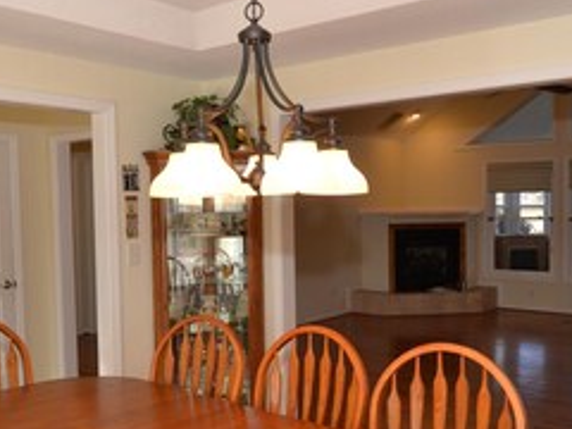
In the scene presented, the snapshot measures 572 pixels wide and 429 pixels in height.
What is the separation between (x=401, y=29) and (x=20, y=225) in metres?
3.40

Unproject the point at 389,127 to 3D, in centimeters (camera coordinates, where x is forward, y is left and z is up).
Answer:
(836, -126, 104)

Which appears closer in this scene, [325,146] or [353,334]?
[325,146]

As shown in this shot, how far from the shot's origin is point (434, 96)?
331 cm

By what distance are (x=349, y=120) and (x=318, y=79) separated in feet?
14.0

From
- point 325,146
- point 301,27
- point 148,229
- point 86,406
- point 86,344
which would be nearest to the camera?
point 325,146

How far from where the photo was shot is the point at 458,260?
8673mm

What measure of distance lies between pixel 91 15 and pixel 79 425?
70.2 inches

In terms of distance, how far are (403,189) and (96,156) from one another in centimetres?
537

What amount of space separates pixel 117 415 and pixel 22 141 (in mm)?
3545

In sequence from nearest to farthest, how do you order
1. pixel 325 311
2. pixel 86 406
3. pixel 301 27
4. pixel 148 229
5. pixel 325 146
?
pixel 325 146
pixel 86 406
pixel 301 27
pixel 148 229
pixel 325 311

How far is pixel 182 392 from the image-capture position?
2.48 metres

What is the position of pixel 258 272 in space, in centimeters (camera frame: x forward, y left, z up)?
(401, 15, -35)

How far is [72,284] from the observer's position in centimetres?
548

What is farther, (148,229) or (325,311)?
(325,311)

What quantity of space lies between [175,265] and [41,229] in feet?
5.88

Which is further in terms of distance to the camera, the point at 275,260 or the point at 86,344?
the point at 86,344

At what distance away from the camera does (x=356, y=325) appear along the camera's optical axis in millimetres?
7918

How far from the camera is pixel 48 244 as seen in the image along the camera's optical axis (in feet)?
17.7

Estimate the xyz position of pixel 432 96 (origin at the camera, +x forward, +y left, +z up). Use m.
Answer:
(3.30, -0.70, 0.56)

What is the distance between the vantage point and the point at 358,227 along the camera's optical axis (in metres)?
8.71

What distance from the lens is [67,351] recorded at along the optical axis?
213 inches

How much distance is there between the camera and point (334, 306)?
8485mm
